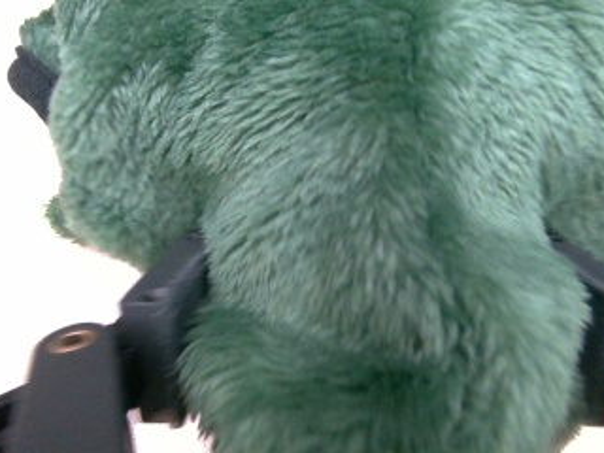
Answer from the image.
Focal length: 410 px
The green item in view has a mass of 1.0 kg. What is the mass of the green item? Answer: 1.0 kg
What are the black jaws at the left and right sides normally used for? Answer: They are used for gripping and holding objects.
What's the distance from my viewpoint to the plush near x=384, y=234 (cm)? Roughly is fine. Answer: 7 centimetres.
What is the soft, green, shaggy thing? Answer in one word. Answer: Plush
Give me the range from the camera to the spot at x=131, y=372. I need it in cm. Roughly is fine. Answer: 7 centimetres.
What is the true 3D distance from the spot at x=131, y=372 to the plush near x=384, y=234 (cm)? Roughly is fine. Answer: 5 centimetres.
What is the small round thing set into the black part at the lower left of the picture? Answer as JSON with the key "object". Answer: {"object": "screw"}
